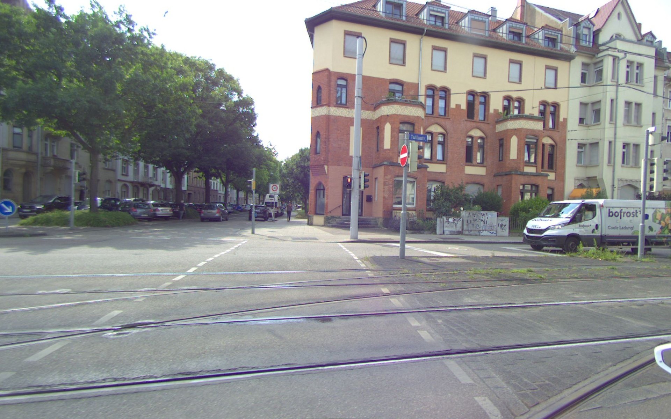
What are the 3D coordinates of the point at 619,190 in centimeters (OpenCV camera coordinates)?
(2477, -184, 3034)

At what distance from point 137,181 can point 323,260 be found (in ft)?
175

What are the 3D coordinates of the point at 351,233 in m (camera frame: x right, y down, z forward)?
(0.66, 1.00, 16.56)

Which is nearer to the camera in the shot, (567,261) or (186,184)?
(567,261)

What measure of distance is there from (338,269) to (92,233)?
13000 millimetres

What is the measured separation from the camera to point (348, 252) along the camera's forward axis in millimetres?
10746

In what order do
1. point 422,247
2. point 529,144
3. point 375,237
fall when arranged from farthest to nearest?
point 529,144, point 375,237, point 422,247

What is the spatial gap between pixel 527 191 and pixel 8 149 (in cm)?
4445

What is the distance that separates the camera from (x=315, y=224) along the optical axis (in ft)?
80.7

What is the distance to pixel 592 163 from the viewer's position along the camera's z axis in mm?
29763

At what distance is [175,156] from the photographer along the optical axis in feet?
113

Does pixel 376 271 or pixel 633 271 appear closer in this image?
pixel 376 271

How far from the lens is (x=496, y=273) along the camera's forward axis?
7884mm

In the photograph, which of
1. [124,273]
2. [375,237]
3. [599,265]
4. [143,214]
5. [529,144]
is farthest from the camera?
[529,144]

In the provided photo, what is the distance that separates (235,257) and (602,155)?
108ft

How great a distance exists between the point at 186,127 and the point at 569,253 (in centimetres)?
2310

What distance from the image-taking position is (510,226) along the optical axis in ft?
81.8

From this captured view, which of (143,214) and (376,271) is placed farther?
(143,214)

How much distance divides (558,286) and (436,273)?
236 centimetres

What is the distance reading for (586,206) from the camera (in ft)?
48.4

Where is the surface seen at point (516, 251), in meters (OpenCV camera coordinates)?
(6.33, 1.35, 12.19)

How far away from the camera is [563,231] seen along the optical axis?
45.6ft

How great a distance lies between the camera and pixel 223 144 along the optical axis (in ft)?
110
